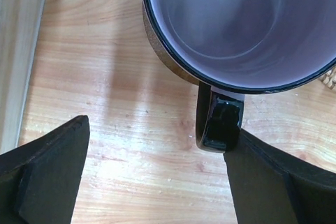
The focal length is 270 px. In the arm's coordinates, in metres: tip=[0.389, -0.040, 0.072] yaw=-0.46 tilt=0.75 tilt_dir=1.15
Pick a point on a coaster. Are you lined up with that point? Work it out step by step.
Coaster: at (161, 58)
Going straight down, the gripper lands at: (158, 107)
Gap right in the picture ≈ 0.001 m
Gap up in the picture ≈ 0.036 m
Picture right, in the arm's axes = (cos(yaw), sin(yaw)) = (cos(-0.46), sin(-0.46)) = (0.896, -0.444)
Picture up, in the arm's axes = (-sin(yaw), cos(yaw)) = (0.444, 0.896)
Move = gap right * picture right + gap up * picture up = 0.001 * (0.896, -0.444) + 0.036 * (0.444, 0.896) = (0.017, 0.032) m
New position = tip + move = (0.389, -0.040) + (0.017, 0.032) = (0.406, -0.008) m
Length of the move = sqrt(0.017^2 + 0.032^2) = 0.036 m
Lined up (within 0.02 m)? 0.036 >= 0.02, so no
